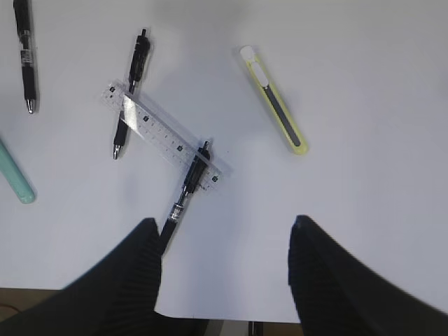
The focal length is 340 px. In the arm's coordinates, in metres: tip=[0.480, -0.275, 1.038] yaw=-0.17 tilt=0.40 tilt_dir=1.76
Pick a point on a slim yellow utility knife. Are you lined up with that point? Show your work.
Slim yellow utility knife: at (267, 87)
Going straight down, the gripper lands at: (251, 166)
Offset right in the picture ≈ 0.016 m
Offset up in the picture ≈ 0.084 m
Picture right, in the arm's axes = (cos(yaw), sin(yaw)) = (cos(-0.17), sin(-0.17)) = (0.986, -0.169)
Picture up, in the arm's axes = (-sin(yaw), cos(yaw)) = (0.169, 0.986)
Move = offset right * picture right + offset up * picture up = 0.016 * (0.986, -0.169) + 0.084 * (0.169, 0.986) = (0.030, 0.080) m
Target = tip + move = (0.480, -0.275) + (0.030, 0.080) = (0.510, -0.195) m
Length of the move = sqrt(0.030^2 + 0.080^2) = 0.085 m
Lined up (within 0.02 m)? 0.085 >= 0.02, so no
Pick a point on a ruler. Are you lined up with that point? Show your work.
Ruler: at (147, 119)
Going straight down, the gripper lands at: (251, 166)
Offset right in the picture ≈ -0.112 m
Offset up in the picture ≈ 0.051 m
Picture right, in the arm's axes = (cos(yaw), sin(yaw)) = (cos(-0.17), sin(-0.17)) = (0.986, -0.169)
Picture up, in the arm's axes = (-sin(yaw), cos(yaw)) = (0.169, 0.986)
Move = offset right * picture right + offset up * picture up = -0.112 * (0.986, -0.169) + 0.051 * (0.169, 0.986) = (-0.102, 0.069) m
Target = tip + move = (0.480, -0.275) + (-0.102, 0.069) = (0.378, -0.206) m
Length of the move = sqrt((-0.102)^2 + 0.069^2) = 0.123 m
Lined up (within 0.02 m)? 0.123 >= 0.02, so no
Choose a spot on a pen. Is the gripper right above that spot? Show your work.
Pen: at (29, 62)
Going straight down, the gripper lands at: (251, 166)
Offset right in the picture ≈ -0.253 m
Offset up in the picture ≈ 0.117 m
Picture right, in the arm's axes = (cos(yaw), sin(yaw)) = (cos(-0.17), sin(-0.17)) = (0.986, -0.169)
Picture up, in the arm's axes = (-sin(yaw), cos(yaw)) = (0.169, 0.986)
Move = offset right * picture right + offset up * picture up = -0.253 * (0.986, -0.169) + 0.117 * (0.169, 0.986) = (-0.230, 0.158) m
Target = tip + move = (0.480, -0.275) + (-0.230, 0.158) = (0.250, -0.117) m
Length of the move = sqrt((-0.230)^2 + 0.158^2) = 0.279 m
Lined up (within 0.02 m)? 0.279 >= 0.02, so no
